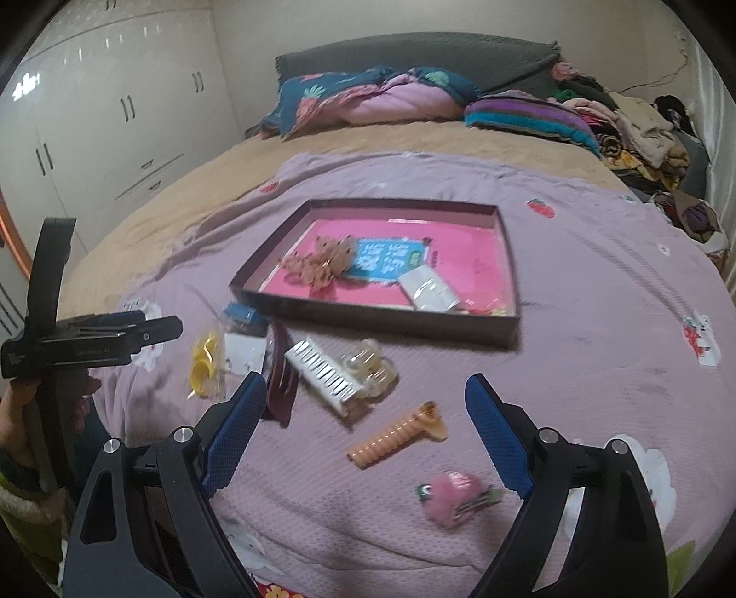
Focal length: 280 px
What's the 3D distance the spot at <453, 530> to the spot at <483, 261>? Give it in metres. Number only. 0.296
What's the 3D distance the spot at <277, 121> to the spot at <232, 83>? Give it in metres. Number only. 1.630
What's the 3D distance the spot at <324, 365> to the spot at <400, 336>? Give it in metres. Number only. 0.083
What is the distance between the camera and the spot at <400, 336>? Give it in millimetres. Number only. 267
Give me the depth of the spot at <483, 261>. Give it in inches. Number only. 13.0
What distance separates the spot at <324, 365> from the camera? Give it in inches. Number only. 8.7
